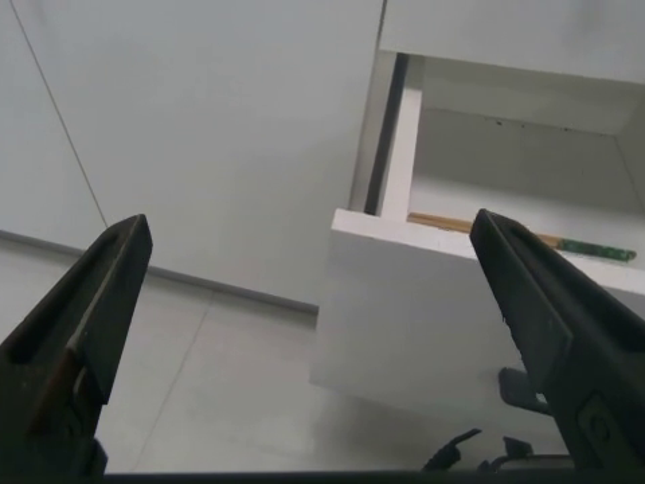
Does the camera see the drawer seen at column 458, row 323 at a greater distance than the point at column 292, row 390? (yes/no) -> No.
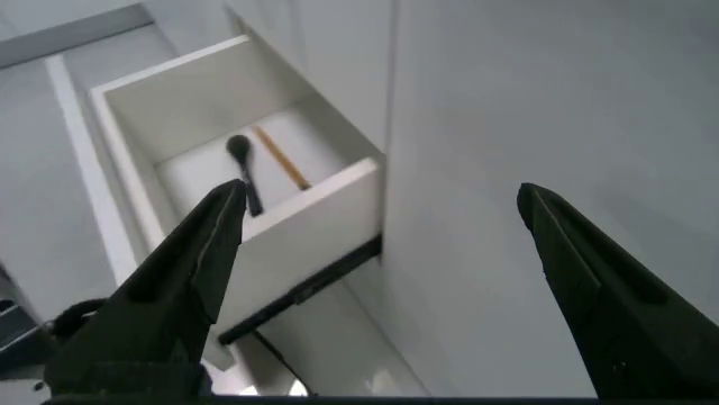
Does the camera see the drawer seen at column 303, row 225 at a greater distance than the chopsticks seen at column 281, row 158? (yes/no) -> No.
